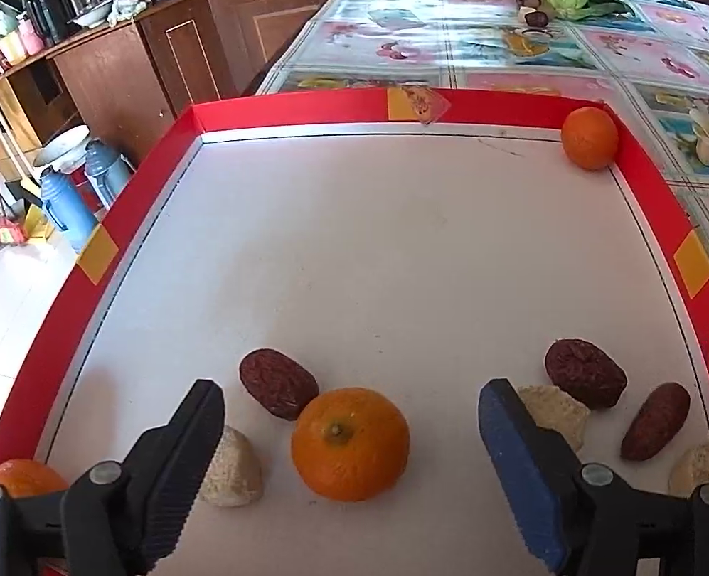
Question: Calculate the distance from the surface at <456, 328> to the surface at <536, 8>. Round it.
Answer: 18 inches

Question: I'm trying to figure out if the surface at <530, 476> or the surface at <3, 200> is closer to the camera. Which?
Answer: The surface at <530, 476>

Question: Range to the surface at <338, 530>? Round it.
Answer: 5 inches

Question: depth of the surface at <501, 358>
Round it.
Answer: 6 inches

